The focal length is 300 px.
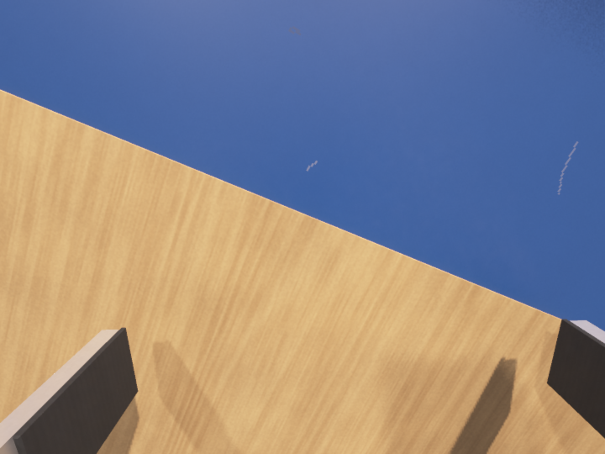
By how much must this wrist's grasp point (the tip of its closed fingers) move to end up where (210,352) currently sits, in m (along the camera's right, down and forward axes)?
(-0.038, 0.004, 0.011)

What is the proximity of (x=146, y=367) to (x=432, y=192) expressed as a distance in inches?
3.79

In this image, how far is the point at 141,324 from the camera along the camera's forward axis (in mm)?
85

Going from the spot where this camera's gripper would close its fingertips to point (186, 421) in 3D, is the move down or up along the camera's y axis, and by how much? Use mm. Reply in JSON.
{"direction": "down", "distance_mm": 28}

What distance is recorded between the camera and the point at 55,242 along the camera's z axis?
0.080 metres

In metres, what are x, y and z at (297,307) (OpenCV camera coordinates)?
(-0.002, 0.023, 0.084)

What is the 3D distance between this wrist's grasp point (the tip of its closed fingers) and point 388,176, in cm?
4.8

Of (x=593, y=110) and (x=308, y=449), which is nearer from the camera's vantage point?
(x=593, y=110)

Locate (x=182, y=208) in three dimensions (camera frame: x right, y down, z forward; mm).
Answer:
(-31, -5, 77)

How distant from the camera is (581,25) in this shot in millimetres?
69

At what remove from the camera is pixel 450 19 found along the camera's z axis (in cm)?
6.9

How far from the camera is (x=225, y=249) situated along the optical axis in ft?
0.262

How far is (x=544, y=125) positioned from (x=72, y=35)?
0.116m

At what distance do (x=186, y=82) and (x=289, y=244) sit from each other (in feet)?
0.155

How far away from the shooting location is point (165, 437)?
94 mm

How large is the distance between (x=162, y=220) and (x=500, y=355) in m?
0.104

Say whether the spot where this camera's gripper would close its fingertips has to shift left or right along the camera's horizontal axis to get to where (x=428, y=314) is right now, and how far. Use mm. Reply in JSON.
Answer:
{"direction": "right", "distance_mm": 25}

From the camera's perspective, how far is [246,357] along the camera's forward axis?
0.288ft

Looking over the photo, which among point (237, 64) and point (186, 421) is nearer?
point (237, 64)

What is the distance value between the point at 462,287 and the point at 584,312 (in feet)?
0.124

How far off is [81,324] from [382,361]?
0.290ft

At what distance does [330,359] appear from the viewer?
0.288 feet

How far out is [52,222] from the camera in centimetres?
7.8

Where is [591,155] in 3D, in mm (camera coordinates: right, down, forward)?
(74, -18, 76)
